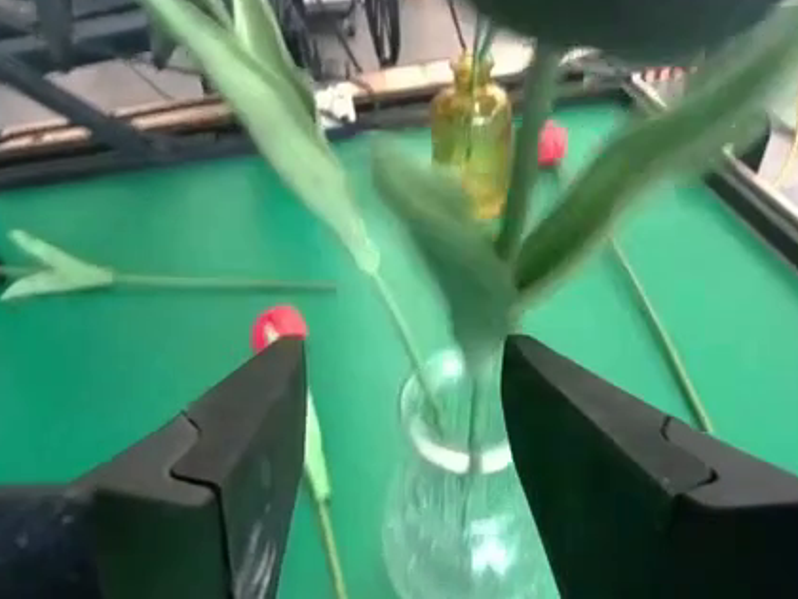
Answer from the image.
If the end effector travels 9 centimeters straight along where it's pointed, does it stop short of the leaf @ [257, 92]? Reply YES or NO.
NO
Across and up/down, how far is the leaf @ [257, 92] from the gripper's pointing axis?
3.3 centimeters left, then 4.1 centimeters up
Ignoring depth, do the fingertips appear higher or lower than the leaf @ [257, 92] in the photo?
lower
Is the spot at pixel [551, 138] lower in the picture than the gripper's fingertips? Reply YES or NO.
NO
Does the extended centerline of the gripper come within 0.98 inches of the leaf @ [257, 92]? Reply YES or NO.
NO
